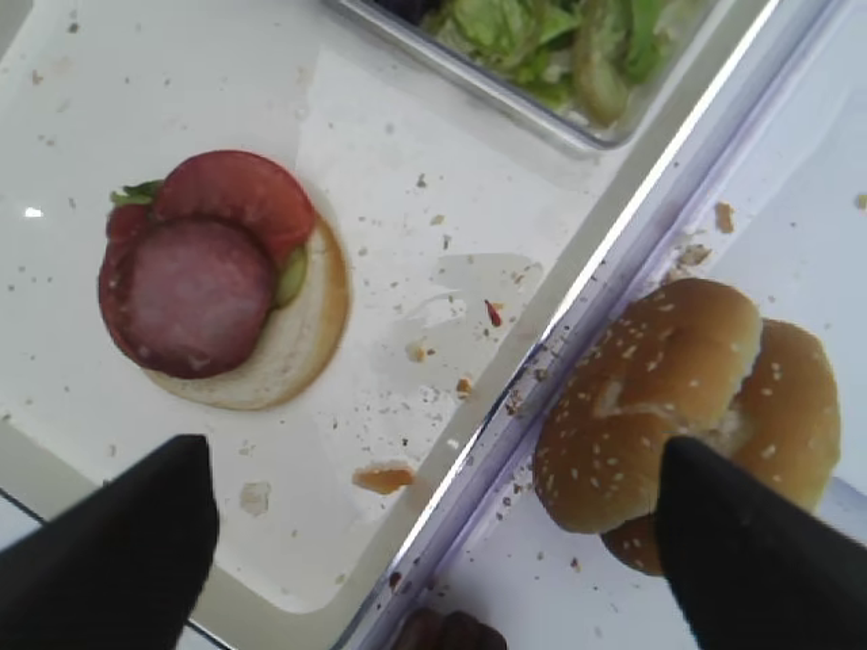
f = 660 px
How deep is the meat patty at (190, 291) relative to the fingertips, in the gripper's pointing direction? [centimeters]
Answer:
Looking down the gripper's axis, the fingertips are behind the meat patty at (190, 291) by 11.7 centimeters.
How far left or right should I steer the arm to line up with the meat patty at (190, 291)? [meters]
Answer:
Taken left-right from the claw, the meat patty at (190, 291) is located 0.085 meters left.
